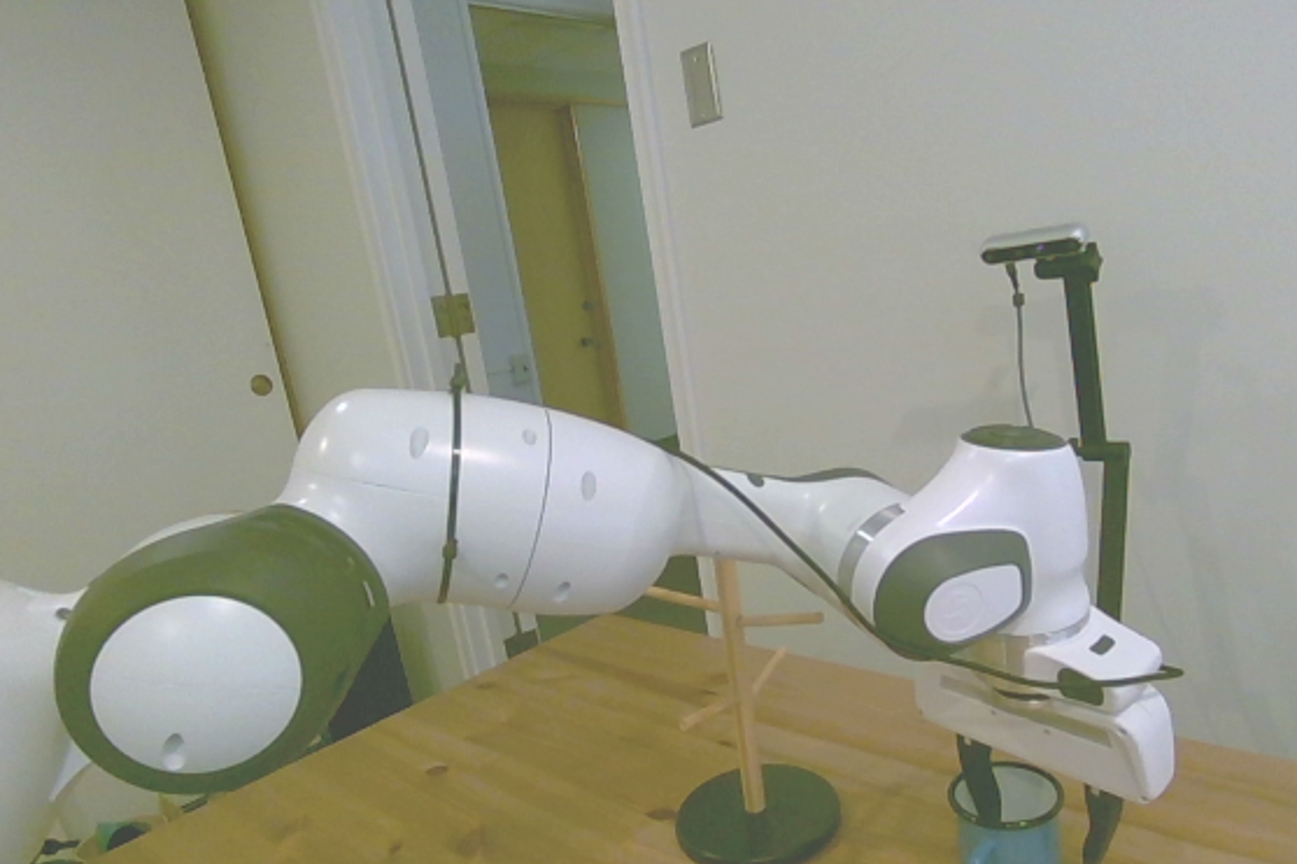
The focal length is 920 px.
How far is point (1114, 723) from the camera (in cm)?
59.8
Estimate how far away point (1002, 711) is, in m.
0.68
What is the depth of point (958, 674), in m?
0.70
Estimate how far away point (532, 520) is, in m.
0.44
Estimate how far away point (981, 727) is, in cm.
70.1
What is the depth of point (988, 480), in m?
0.57
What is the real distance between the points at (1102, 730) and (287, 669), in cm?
50.2
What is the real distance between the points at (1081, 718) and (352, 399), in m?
0.50
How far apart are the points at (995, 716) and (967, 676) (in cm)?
3.5
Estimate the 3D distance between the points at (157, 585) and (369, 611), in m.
0.08
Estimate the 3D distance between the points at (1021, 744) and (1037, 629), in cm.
11.6
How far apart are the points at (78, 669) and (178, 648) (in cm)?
3.5
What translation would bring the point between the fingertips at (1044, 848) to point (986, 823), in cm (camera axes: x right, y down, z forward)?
-4.0, -1.3, 2.3
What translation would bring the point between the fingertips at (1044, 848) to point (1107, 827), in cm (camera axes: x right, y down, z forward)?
2.5, -3.8, -6.3
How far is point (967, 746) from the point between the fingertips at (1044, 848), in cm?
9.9
